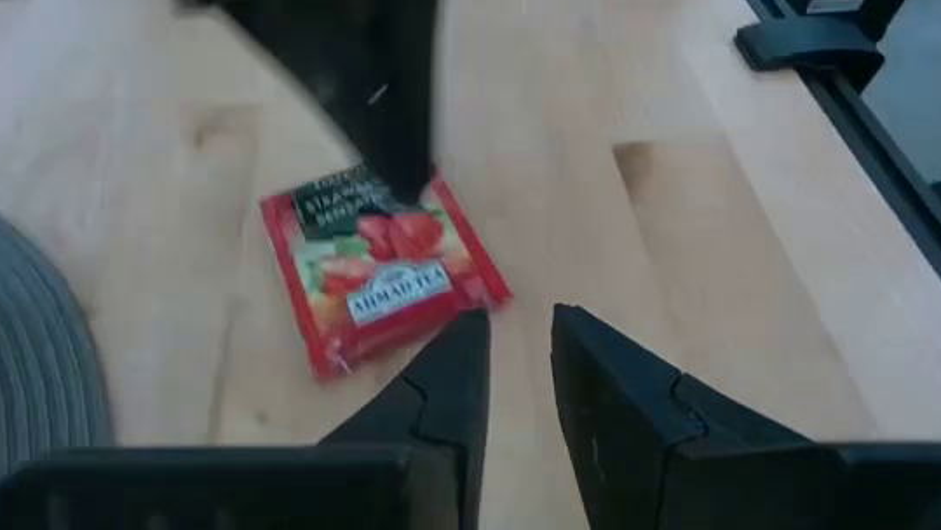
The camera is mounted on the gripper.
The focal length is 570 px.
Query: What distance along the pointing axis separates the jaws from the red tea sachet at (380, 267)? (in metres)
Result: 0.079
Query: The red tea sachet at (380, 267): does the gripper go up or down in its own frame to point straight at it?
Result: down
